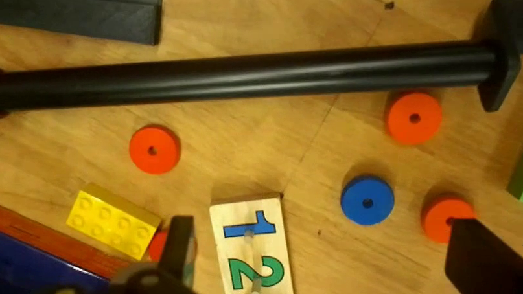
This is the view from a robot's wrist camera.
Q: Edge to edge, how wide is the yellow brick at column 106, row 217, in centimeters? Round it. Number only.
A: 4
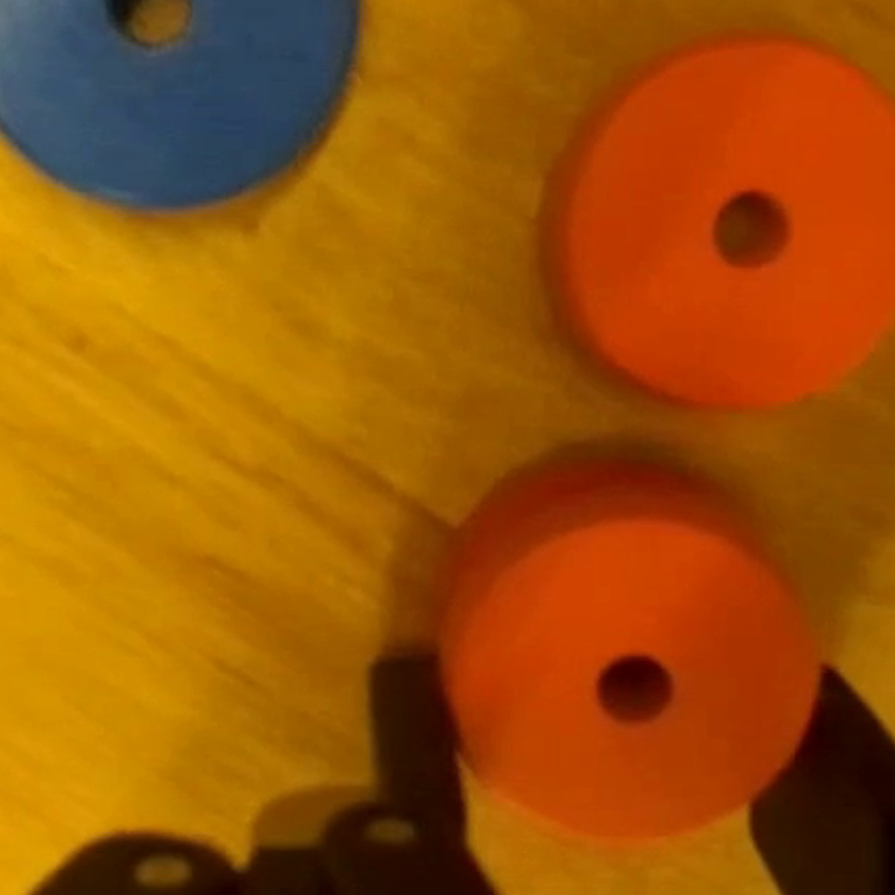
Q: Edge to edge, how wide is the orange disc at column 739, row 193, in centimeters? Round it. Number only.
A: 4
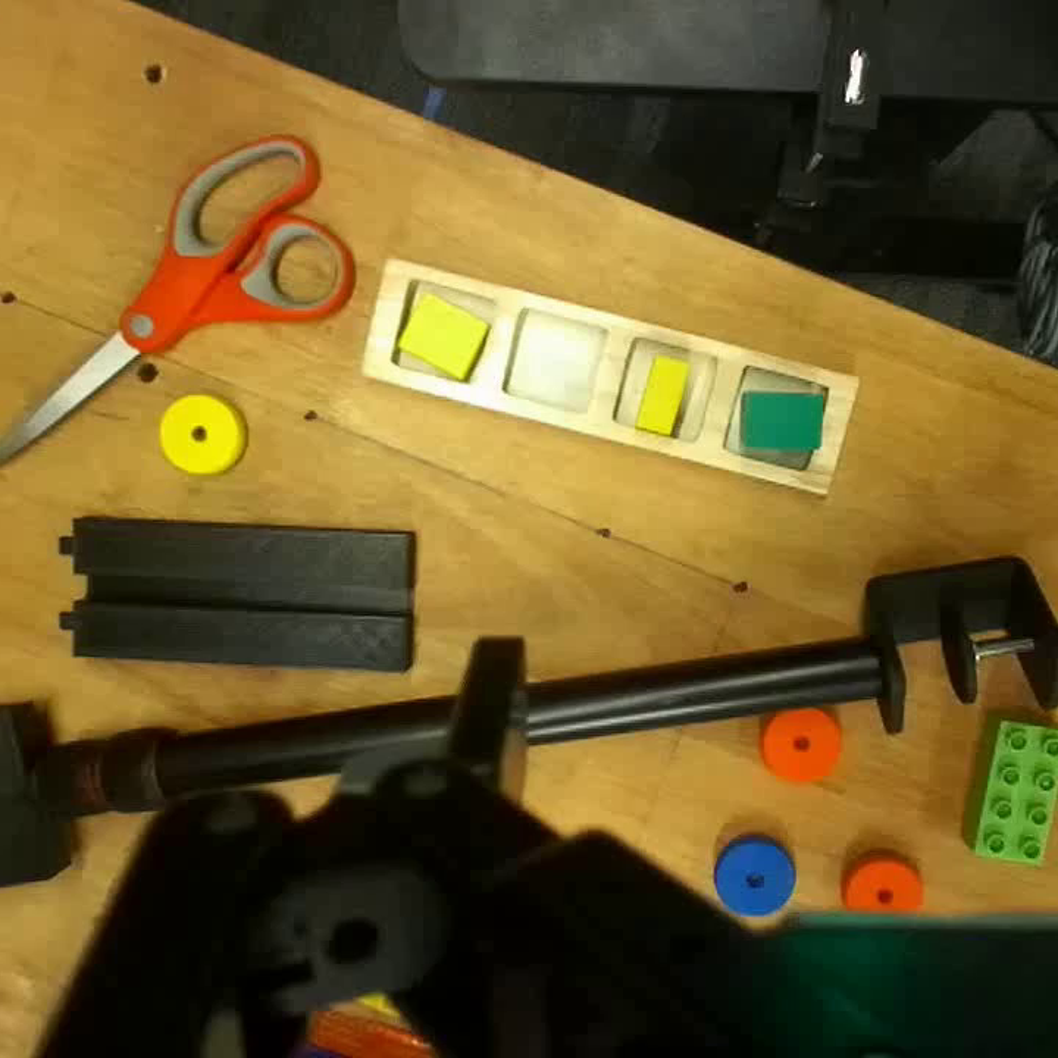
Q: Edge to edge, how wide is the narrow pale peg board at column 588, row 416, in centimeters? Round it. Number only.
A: 5
